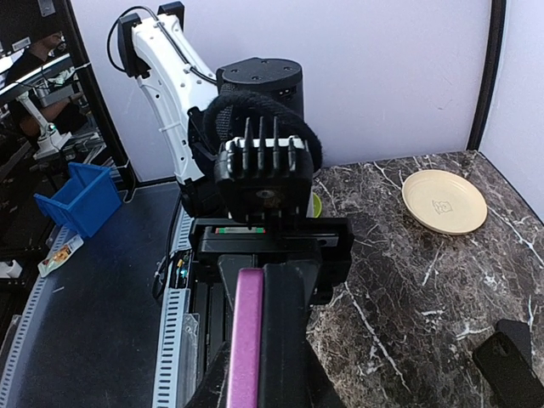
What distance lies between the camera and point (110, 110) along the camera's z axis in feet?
2.024

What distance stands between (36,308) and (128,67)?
537 millimetres

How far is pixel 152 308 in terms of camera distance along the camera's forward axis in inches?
18.45

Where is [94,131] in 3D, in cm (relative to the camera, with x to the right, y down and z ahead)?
(-72.4, -31.4, 107.7)

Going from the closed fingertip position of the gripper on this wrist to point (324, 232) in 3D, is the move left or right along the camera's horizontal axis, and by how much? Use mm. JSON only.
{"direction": "right", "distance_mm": 36}

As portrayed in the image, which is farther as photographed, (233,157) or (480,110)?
(480,110)

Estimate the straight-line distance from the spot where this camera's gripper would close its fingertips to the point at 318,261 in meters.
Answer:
0.070

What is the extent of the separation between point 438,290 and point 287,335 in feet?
1.540

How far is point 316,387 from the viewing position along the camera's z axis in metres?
0.064

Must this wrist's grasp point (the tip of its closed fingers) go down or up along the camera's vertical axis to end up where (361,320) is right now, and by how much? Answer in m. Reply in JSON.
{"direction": "down", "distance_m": 0.126}

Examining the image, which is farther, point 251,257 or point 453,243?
point 453,243

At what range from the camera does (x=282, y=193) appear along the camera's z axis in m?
0.108

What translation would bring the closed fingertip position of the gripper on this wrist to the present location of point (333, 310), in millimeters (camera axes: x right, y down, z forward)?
(109, 115, 338)

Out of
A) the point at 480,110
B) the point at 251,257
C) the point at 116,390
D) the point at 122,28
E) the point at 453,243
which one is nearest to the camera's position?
the point at 251,257

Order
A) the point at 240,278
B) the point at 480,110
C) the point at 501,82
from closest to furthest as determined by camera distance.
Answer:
the point at 240,278, the point at 501,82, the point at 480,110

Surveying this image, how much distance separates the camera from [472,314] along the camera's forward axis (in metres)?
0.372

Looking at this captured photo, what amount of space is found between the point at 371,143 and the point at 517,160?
0.417 meters

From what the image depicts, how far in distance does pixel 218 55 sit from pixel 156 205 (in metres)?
0.378

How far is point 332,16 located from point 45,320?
0.878 metres

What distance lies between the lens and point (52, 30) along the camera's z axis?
0.528 meters

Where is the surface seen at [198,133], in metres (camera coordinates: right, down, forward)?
(-0.066, -0.072, 0.280)

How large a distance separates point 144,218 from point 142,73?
14.54 inches

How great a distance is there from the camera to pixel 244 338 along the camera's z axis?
0.067 meters

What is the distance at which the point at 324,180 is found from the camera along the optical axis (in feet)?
2.198

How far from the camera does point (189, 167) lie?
45.8cm

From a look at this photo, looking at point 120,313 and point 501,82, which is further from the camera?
point 501,82

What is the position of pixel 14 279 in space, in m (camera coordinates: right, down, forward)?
(-0.613, 0.183, 0.518)
